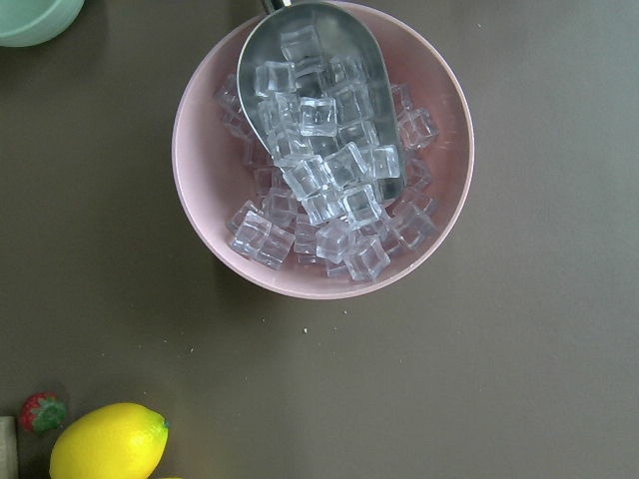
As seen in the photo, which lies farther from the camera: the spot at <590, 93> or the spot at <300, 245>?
spot at <590, 93>

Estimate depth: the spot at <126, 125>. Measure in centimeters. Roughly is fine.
41

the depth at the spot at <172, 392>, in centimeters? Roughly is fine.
39

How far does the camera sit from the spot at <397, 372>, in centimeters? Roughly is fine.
39

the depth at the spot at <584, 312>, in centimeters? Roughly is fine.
38

